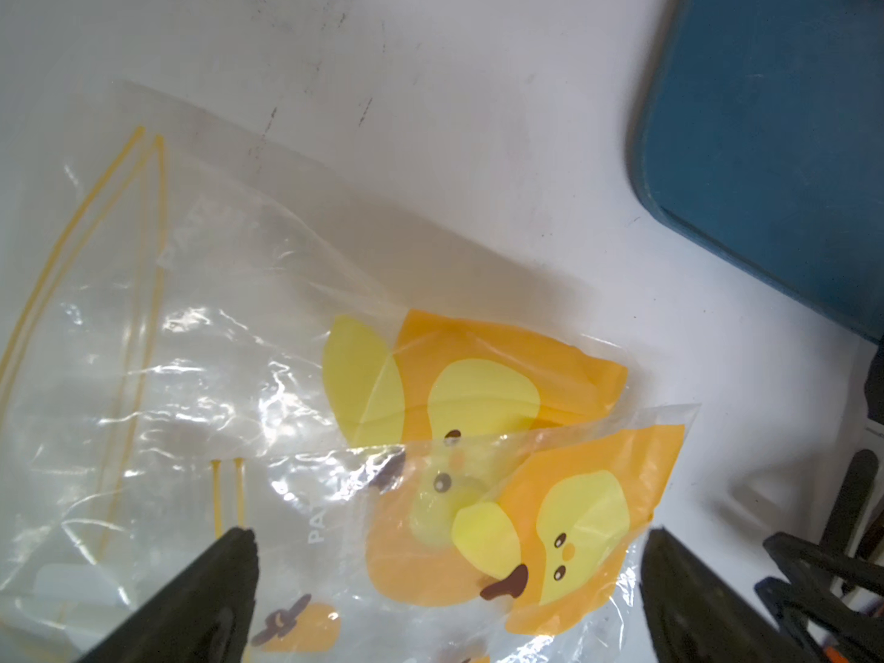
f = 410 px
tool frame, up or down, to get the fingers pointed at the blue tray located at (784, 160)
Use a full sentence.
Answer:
For pointing at the blue tray located at (784, 160), the required vertical shift in the gripper's frame is up.
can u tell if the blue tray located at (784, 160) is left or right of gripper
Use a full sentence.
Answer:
In this image, the blue tray located at (784, 160) sits on the gripper's right.
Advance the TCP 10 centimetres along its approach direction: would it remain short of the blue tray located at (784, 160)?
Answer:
yes
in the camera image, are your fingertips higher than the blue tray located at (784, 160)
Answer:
No.
